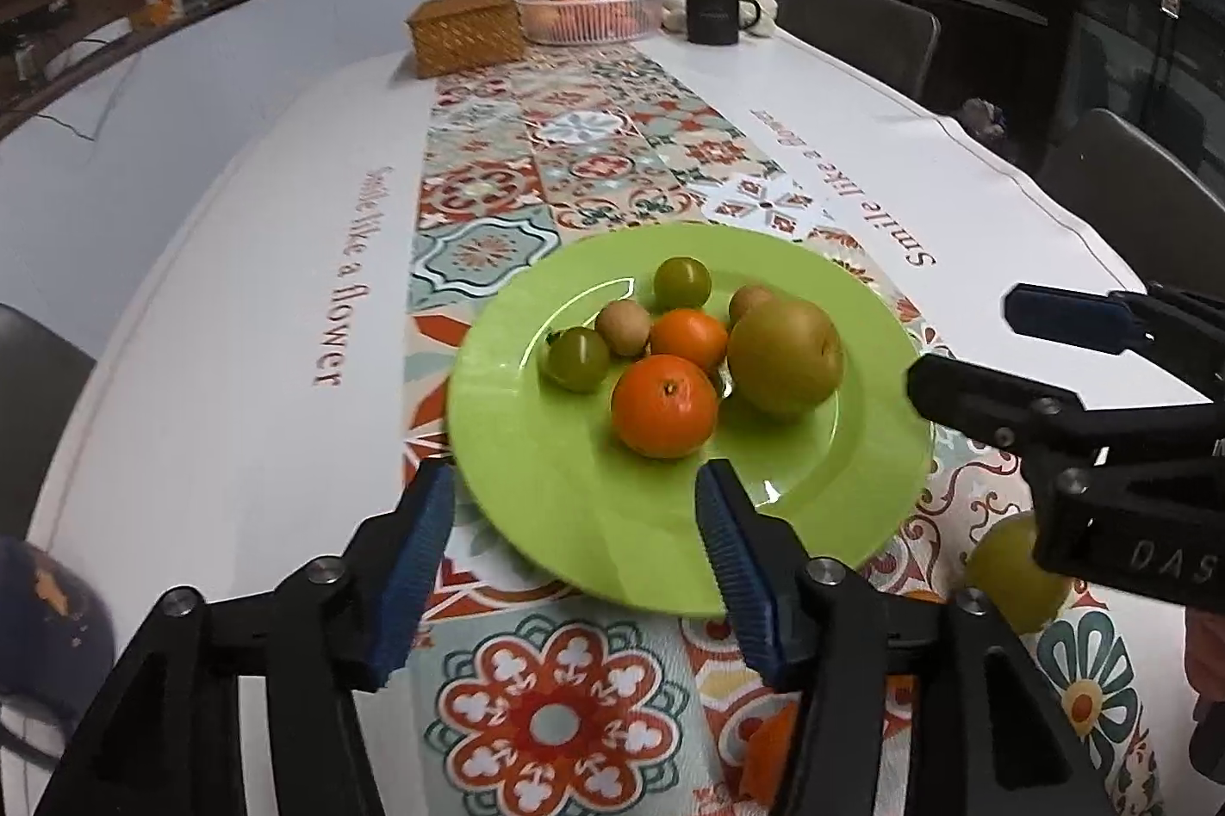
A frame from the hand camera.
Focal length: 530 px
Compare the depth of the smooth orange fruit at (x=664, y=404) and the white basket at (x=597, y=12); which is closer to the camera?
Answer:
the smooth orange fruit
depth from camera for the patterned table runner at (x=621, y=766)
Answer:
129 millimetres
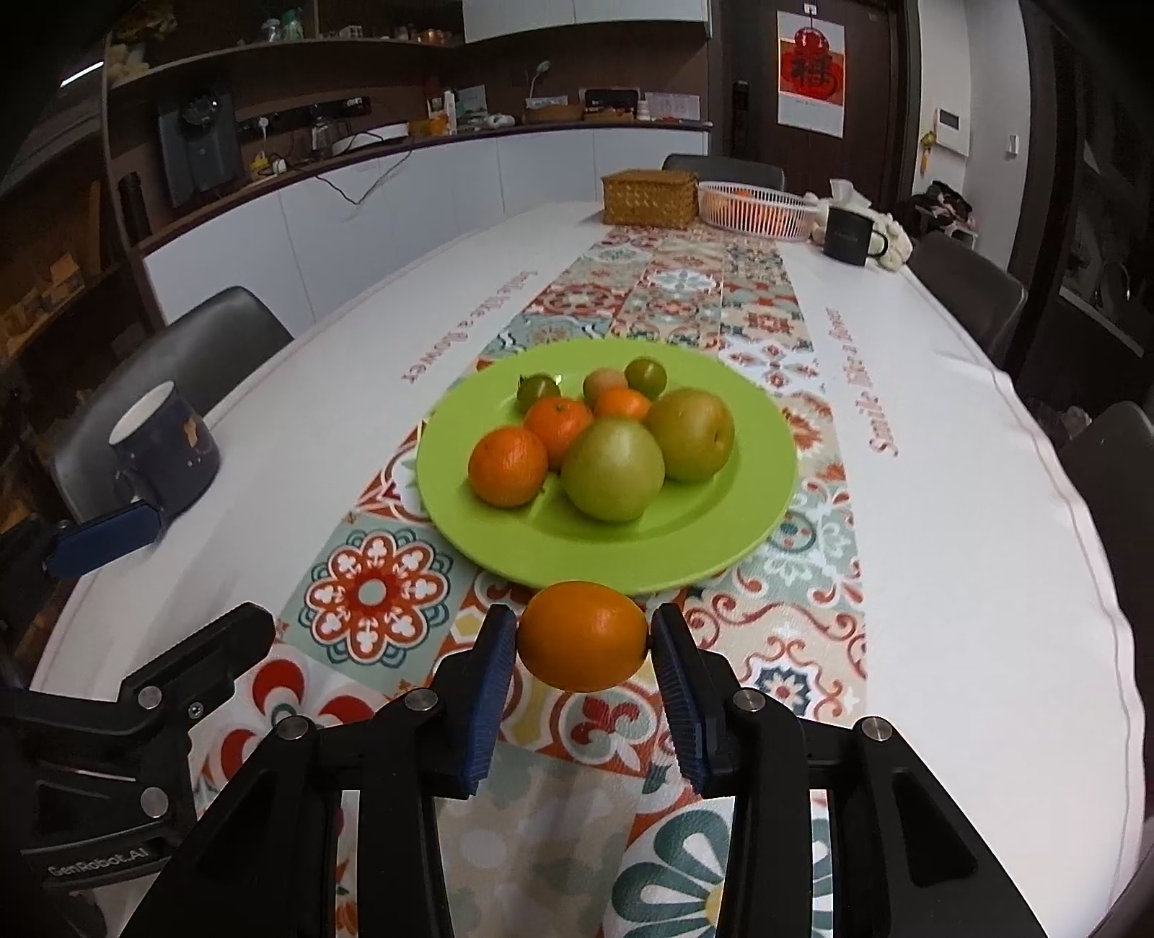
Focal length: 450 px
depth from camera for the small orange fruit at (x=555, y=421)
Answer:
230 millimetres
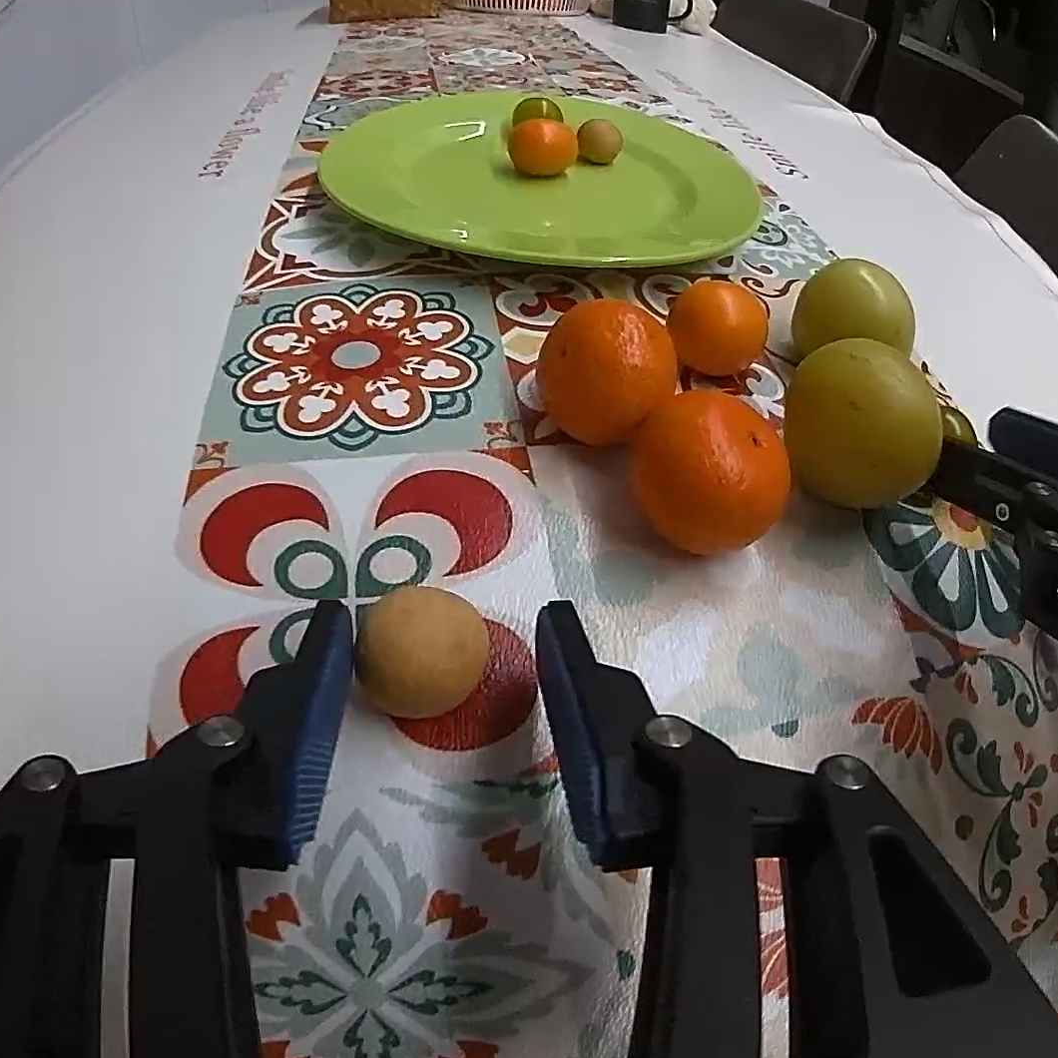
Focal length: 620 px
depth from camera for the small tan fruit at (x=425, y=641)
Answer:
113 millimetres
